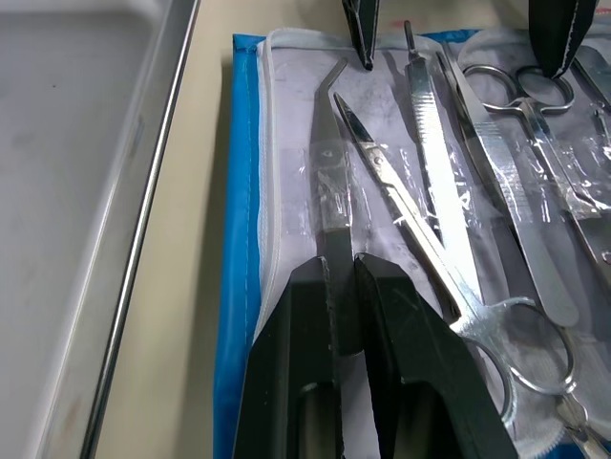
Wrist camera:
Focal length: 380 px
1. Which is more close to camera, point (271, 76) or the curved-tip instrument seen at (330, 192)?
the curved-tip instrument seen at (330, 192)
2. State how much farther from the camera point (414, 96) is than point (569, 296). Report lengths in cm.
3.9 cm
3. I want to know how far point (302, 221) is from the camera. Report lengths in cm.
11.3 cm
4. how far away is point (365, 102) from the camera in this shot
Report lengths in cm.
14.0 cm
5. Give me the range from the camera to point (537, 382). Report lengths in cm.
9.3 cm
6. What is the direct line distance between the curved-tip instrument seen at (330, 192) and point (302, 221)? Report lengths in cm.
1.3 cm
